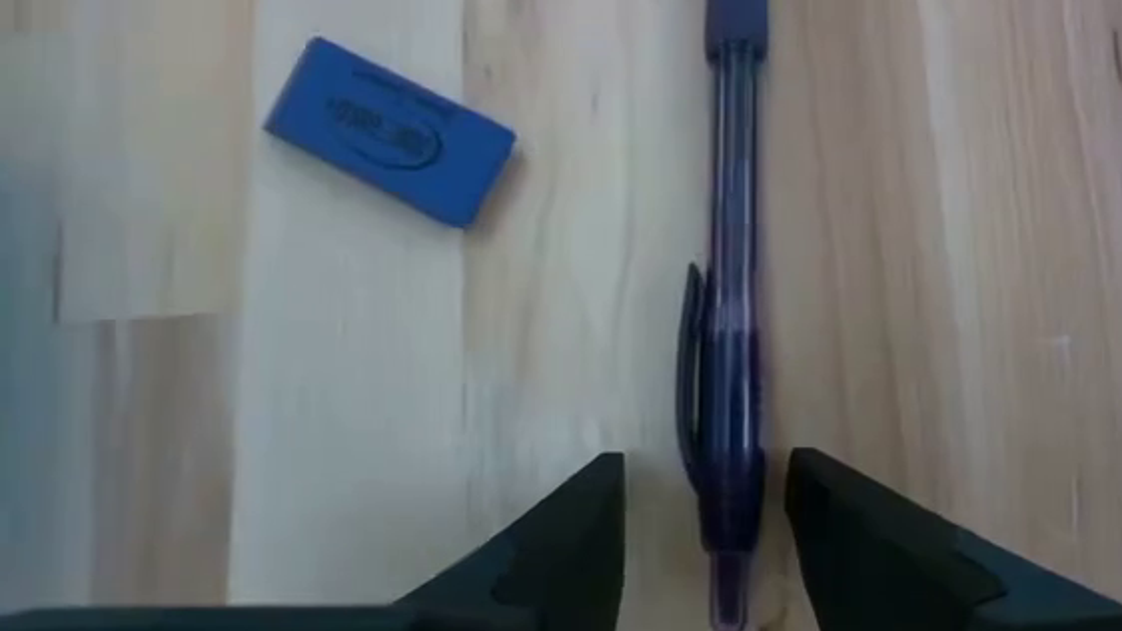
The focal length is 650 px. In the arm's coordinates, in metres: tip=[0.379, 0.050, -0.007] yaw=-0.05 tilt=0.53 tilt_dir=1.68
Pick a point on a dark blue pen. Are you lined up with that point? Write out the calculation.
Dark blue pen: at (729, 360)
Going straight down, the gripper lands at: (705, 478)
Offset right in the picture ≈ 0.004 m
Offset up in the picture ≈ 0.019 m
Picture right, in the arm's axes = (cos(yaw), sin(yaw)) = (cos(-0.05), sin(-0.05)) = (0.999, -0.050)
Picture up, in the arm's axes = (-sin(yaw), cos(yaw)) = (0.050, 0.999)
Move = offset right × picture right + offset up × picture up = 0.004 × (0.999, -0.050) + 0.019 × (0.050, 0.999) = (0.005, 0.019) m
Goal = tip + move = (0.379, 0.050) + (0.005, 0.019) = (0.384, 0.069) m
Length of the move = √(0.005² + 0.019²) = 0.01965 m
Lined up (within 0.02 m)? 0.01965 < 0.02, so yes
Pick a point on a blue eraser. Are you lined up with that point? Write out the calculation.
Blue eraser: at (390, 136)
Going straight down, the gripper lands at: (705, 478)
Offset right in the picture ≈ -0.056 m
Offset up in the picture ≈ 0.061 m
Picture right, in the arm's axes = (cos(yaw), sin(yaw)) = (cos(-0.05), sin(-0.05)) = (0.999, -0.050)
Picture up, in the arm's axes = (-sin(yaw), cos(yaw)) = (0.050, 0.999)
Move = offset right × picture right + offset up × picture up = -0.056 × (0.999, -0.050) + 0.061 × (0.050, 0.999) = (-0.053, 0.064) m
Goal = tip + move = (0.379, 0.050) + (-0.053, 0.064) = (0.326, 0.114) m
Length of the move = √((-0.053)² + 0.064²) = 0.083 m
Lined up (within 0.02 m)? 0.083 ≥ 0.02, so no
